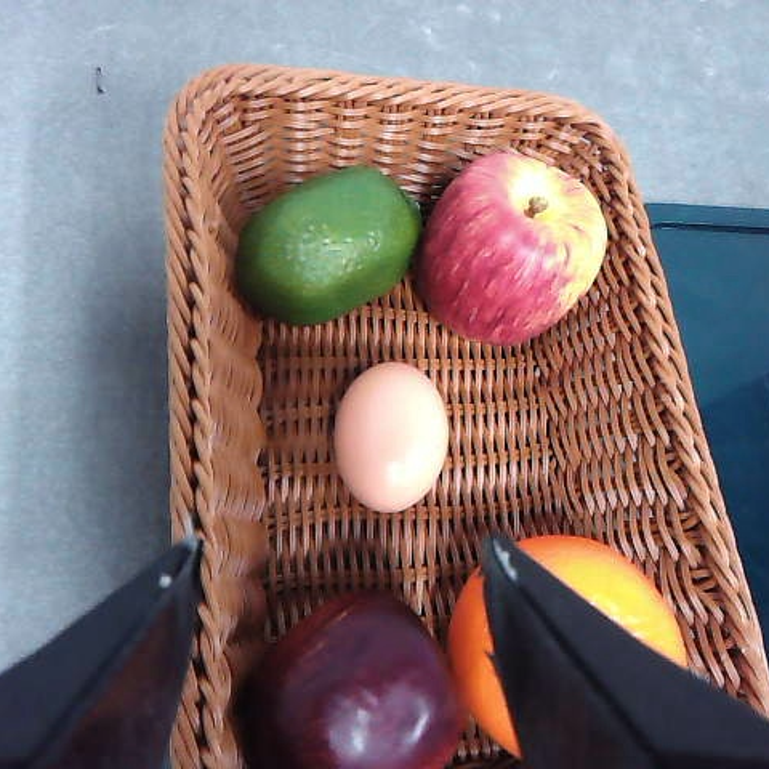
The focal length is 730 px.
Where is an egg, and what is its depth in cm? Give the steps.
Position in the image: (391, 434)
Endpoints: (391, 362), (391, 511)
Span in pixels = 511 - 362 = 149 px
True span ≈ 5.8 cm
Depth = focal length * true span / span in pixels = 730 * 5.8 / 149 = 28.4 cm
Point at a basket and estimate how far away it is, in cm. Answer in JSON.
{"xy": [218, 417], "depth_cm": 24.7}
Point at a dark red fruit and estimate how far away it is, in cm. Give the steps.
Position in the image: (353, 691)
Endpoints: (242, 680), (454, 680)
Span in pixels = 454 - 242 = 212 px
True span ≈ 6.7 cm
Depth = focal length * true span / span in pixels = 730 * 6.7 / 212 = 23.1 cm
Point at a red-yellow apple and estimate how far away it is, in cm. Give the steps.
Position in the image: (513, 247)
Endpoints: (470, 338), (550, 165)
Span in pixels = sqrt((550 - 470)^2 + (338 - 165)^2) = 191 px
True span ≈ 7.6 cm
Depth = focal length * true span / span in pixels = 730 * 7.6 / 191 = 29.0 cm
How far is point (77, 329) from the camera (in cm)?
30.5
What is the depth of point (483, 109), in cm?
31.3
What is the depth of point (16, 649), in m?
0.259
